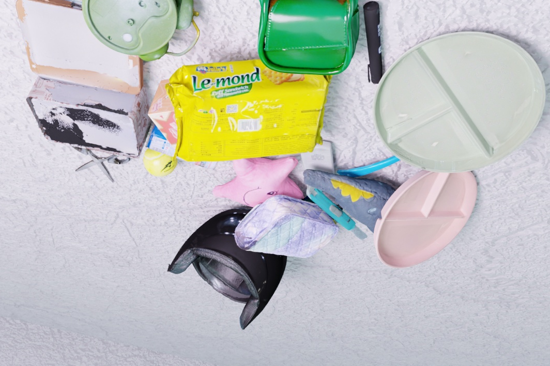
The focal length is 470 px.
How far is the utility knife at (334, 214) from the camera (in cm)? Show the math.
Edge pixels: (307, 187), (366, 238)
Actual span across the line of sight: about 15.9 cm
Apparent span = sqrt((366 - 307)^2 + (238 - 187)^2) = 78 px
Depth = focal length * actual span / apparent span = 470 * 15.9 / 78 = 95.8 cm
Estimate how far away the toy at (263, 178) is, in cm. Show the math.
Edge pixels: (212, 193), (293, 180)
Actual span across the line of sight: about 16.0 cm
Apparent span = sqrt((293 - 212)^2 + (193 - 180)^2) = 82 px
Depth = focal length * actual span / apparent span = 470 * 16.0 / 82 = 91.7 cm
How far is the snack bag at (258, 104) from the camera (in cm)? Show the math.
Edge pixels: (166, 90), (331, 78)
Actual span across the line of sight: about 24.5 cm
Apparent span = sqrt((331 - 166)^2 + (90 - 78)^2) = 165 px
Depth = focal length * actual span / apparent span = 470 * 24.5 / 165 = 69.8 cm
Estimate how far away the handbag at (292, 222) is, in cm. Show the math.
Edge pixels: (241, 220), (337, 233)
Actual span across the line of sight: about 19.5 cm
Apparent span = sqrt((337 - 241)^2 + (233 - 220)^2) = 97 px
Depth = focal length * actual span / apparent span = 470 * 19.5 / 97 = 94.5 cm
